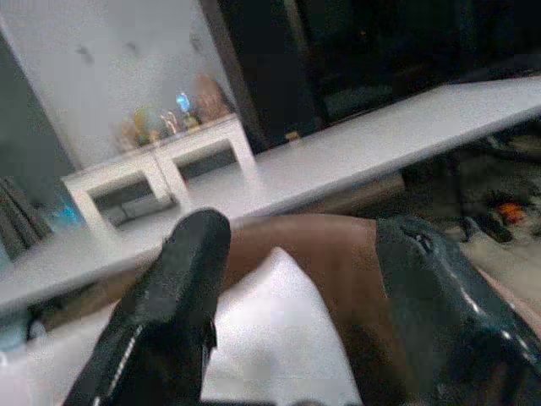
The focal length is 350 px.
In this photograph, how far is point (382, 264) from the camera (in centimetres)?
9.2

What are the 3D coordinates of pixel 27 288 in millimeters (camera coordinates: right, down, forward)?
(-580, 204, 808)

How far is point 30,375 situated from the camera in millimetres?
421

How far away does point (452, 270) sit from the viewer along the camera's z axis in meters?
0.069

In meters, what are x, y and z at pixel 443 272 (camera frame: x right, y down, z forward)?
(0.034, 0.014, 0.069)

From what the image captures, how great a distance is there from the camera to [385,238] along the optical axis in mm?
92

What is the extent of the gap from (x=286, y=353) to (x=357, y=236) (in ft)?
0.847

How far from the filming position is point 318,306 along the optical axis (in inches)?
13.91

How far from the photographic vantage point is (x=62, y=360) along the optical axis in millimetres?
436

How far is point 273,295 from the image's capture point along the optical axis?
345 mm

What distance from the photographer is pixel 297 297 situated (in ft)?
1.142

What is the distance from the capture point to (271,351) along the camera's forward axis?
0.987ft

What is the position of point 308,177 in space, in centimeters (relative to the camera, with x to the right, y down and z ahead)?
(8.7, -6.1, 85.3)
